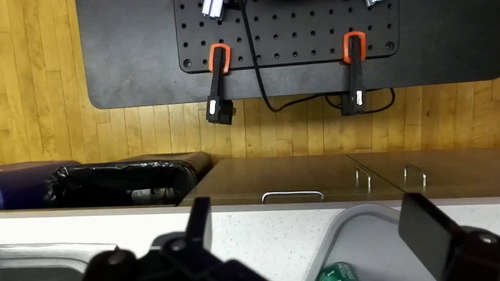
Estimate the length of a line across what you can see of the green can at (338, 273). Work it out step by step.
Real size ≈ 5.1 cm
Opposite edges: (319, 273), (356, 273)
Size in pixels = 356 - 319 = 37 px
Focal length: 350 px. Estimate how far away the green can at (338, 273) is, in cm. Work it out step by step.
Depth = focal length · real size / size in pixels = 350 · 5.1 / 37 = 48.2 cm
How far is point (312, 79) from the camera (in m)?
0.503
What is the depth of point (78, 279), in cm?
53.3
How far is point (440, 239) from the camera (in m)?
0.129
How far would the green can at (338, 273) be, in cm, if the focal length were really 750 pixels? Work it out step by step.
Depth = focal length · real size / size in pixels = 750 · 5.1 / 37 = 103.4 cm
